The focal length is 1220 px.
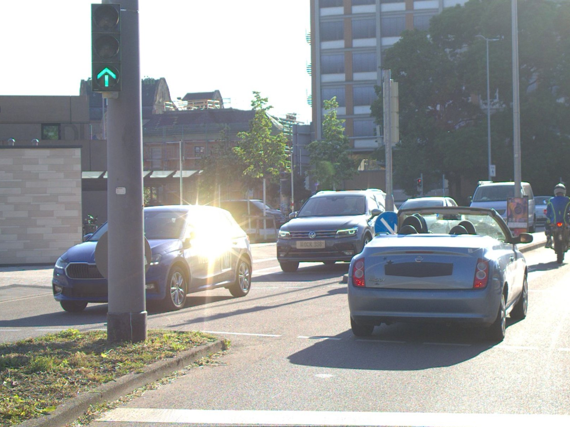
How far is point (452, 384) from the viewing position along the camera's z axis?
10.1m

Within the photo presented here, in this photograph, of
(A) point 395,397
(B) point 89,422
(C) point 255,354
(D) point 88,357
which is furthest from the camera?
(C) point 255,354

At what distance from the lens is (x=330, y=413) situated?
8.74 metres

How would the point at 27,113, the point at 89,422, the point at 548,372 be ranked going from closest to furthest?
the point at 89,422 → the point at 548,372 → the point at 27,113

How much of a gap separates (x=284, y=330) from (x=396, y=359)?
2.62 m

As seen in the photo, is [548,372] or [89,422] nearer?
[89,422]

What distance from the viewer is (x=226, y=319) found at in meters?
15.2

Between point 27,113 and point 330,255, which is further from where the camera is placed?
point 27,113

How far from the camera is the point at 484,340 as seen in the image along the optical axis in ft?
42.9

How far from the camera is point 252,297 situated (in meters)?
19.1

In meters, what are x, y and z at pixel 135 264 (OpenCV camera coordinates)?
(-1.38, 0.47, 11.33)

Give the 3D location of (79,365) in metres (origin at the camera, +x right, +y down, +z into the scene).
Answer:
(-1.67, 1.23, 9.94)

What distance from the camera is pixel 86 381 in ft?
30.7

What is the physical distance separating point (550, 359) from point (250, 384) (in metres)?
3.37

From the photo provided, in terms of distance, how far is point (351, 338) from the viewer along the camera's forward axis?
43.5 feet

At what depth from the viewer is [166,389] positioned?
9.58 metres

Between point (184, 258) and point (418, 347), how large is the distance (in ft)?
16.4

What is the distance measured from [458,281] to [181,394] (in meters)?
3.89

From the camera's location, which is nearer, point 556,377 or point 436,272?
point 556,377

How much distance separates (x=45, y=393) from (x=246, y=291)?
1110cm

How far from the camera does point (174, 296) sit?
1640 centimetres

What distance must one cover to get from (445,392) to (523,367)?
1778 millimetres

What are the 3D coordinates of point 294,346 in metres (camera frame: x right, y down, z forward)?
(0.10, 1.35, 12.47)
